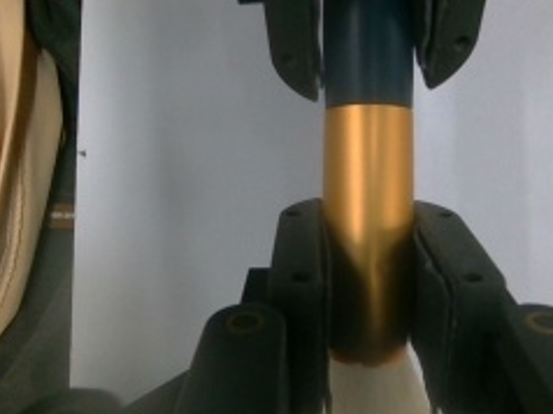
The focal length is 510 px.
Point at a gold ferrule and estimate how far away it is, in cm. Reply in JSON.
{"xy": [365, 205], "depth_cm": 8.0}
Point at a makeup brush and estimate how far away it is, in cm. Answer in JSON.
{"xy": [370, 136], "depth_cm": 7.8}
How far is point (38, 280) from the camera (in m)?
0.250
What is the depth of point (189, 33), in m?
0.160
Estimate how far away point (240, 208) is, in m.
0.159
